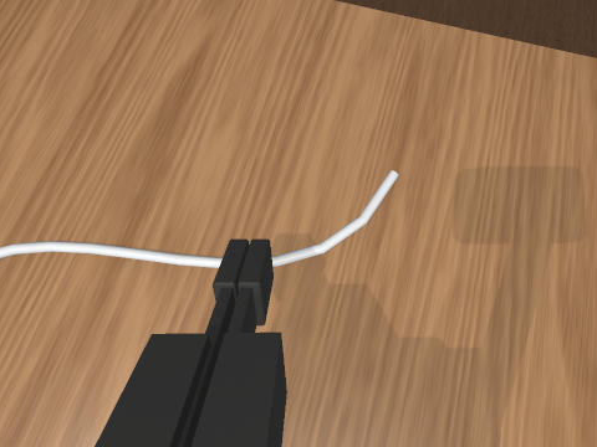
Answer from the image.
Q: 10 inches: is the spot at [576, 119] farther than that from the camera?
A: no
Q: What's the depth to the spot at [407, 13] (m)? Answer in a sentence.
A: Along the camera's viewing axis, the spot at [407, 13] is 0.979 meters out.
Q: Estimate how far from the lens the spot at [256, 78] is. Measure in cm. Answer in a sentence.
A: The spot at [256, 78] is at a depth of 19.5 centimeters.
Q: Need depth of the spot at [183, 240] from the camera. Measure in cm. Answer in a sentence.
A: The spot at [183, 240] is at a depth of 17.0 centimeters.
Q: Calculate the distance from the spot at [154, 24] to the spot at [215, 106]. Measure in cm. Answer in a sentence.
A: A straight line from the spot at [154, 24] to the spot at [215, 106] would be 6.1 centimeters long.
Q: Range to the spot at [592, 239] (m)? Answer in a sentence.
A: The distance from the camera to the spot at [592, 239] is 0.158 meters.
